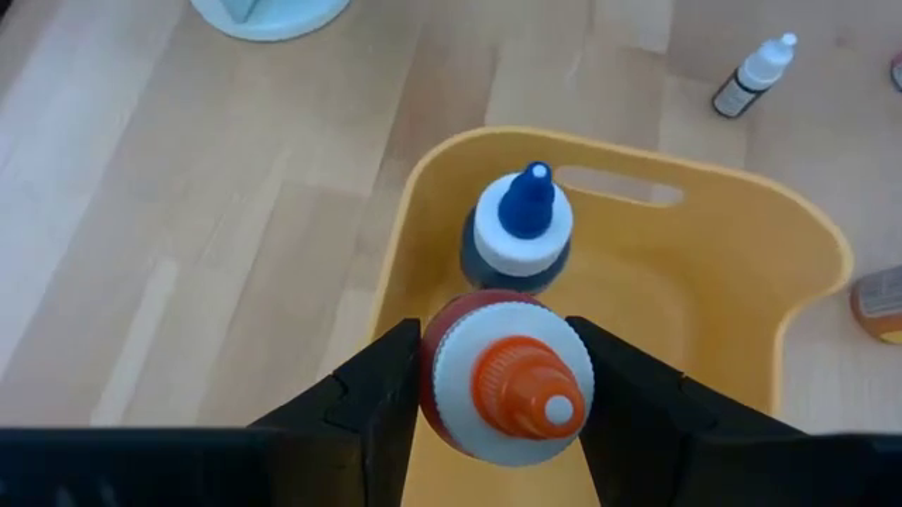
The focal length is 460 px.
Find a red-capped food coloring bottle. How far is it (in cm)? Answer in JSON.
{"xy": [505, 368], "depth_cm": 7.1}
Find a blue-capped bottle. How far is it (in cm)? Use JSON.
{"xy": [517, 227], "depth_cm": 12.2}
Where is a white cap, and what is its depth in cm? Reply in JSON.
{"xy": [765, 64], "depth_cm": 21.4}
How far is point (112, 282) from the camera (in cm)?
21.8
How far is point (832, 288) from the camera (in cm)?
14.4
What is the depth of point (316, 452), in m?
0.040
